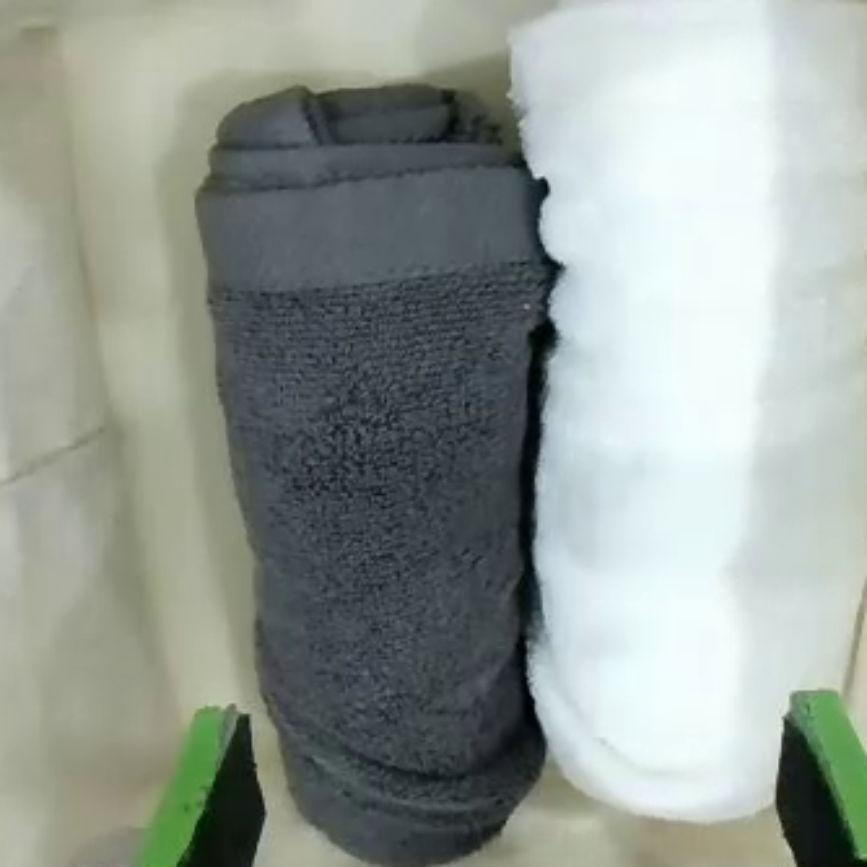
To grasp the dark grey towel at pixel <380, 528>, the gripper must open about 7 centimetres.
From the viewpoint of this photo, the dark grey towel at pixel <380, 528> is 20 centimetres away.
